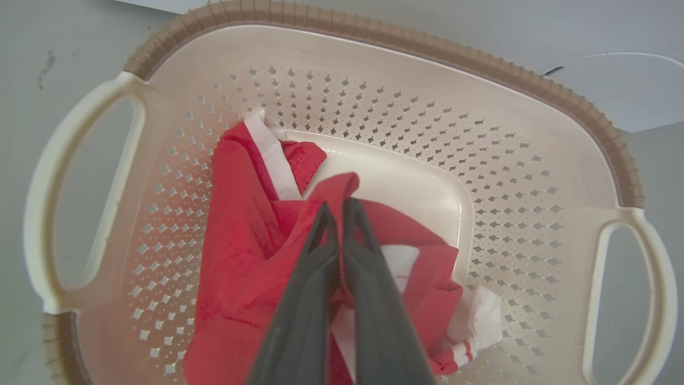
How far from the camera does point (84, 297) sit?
0.14m

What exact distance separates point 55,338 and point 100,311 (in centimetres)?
2.7

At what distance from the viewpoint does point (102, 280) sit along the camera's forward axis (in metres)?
0.15

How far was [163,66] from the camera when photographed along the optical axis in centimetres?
15.5

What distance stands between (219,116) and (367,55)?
0.381ft

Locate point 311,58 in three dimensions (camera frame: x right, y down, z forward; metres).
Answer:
(-0.020, -0.089, 0.196)

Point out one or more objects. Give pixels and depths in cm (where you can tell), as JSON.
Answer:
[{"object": "clothes", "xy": [240, 258]}, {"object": "basket", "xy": [386, 36], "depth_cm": 16.8}]

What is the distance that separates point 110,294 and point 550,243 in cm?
29.3

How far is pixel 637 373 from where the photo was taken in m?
0.15

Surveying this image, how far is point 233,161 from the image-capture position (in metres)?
0.22

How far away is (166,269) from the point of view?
0.20 metres

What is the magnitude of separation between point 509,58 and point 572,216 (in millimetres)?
132

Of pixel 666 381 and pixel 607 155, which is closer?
pixel 607 155

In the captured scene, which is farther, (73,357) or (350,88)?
(350,88)

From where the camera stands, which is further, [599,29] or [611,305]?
[611,305]

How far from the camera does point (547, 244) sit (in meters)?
0.23

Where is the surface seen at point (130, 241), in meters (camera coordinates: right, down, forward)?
(-0.117, 0.027, 0.164)

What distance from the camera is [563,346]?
194 millimetres
